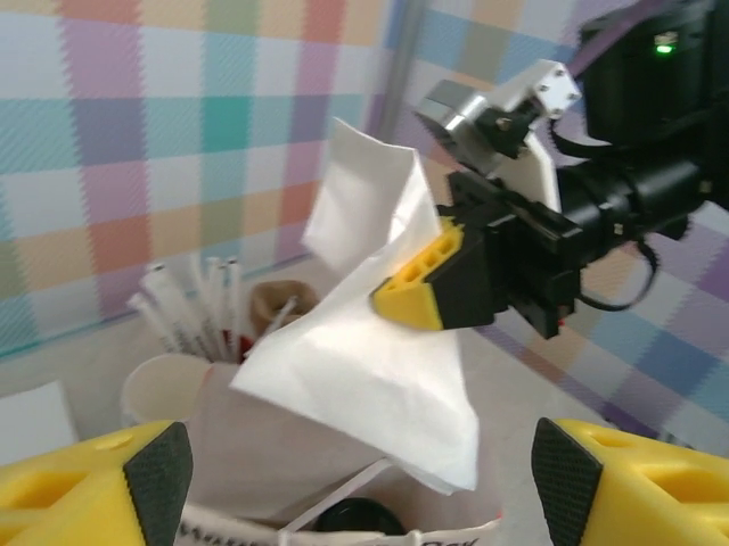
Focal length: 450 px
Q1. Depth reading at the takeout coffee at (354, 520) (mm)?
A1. about 393 mm

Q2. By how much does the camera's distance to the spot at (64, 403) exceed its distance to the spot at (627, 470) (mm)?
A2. about 443 mm

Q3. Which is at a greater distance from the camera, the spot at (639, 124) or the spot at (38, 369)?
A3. the spot at (38, 369)

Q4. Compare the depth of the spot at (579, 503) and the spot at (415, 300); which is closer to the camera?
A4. the spot at (579, 503)

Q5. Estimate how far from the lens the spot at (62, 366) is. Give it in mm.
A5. about 623 mm

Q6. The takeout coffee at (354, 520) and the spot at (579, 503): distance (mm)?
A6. about 367 mm

